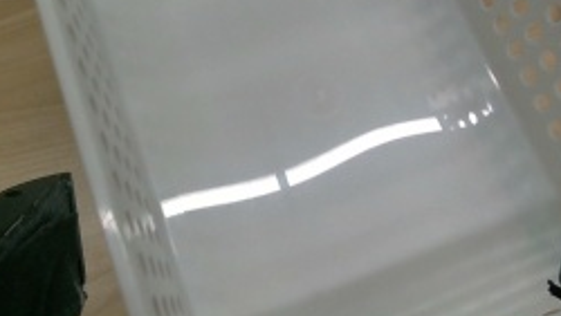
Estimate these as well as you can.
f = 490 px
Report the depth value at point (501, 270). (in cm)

about 23.4 centimeters

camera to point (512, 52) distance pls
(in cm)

about 25.0 centimeters

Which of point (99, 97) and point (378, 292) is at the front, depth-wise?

point (99, 97)

